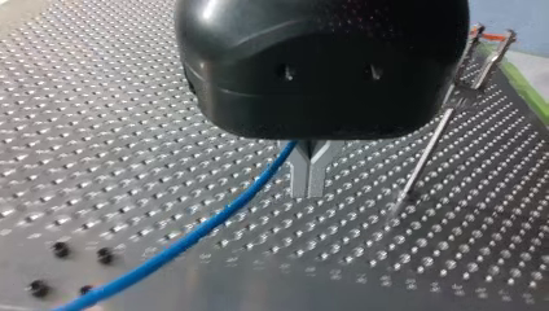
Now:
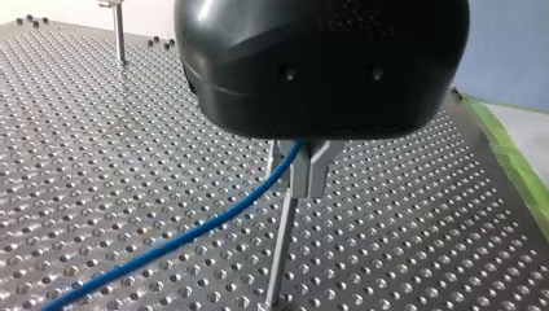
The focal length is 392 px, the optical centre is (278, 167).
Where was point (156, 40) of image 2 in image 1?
out of view
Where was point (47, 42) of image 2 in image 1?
out of view
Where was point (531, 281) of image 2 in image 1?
out of view
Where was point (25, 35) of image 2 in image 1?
out of view
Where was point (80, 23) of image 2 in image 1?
out of view
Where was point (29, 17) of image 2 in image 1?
out of view
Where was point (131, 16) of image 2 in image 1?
out of view
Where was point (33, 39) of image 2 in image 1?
out of view
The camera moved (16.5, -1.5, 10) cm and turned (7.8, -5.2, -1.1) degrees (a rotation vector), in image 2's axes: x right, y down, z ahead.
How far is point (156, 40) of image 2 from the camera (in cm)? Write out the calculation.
Match in image 1: out of view, so can't triangulate
Depth ≈ 73.2 cm
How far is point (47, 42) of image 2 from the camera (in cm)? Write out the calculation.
Match in image 1: out of view, so can't triangulate
Depth ≈ 64.4 cm
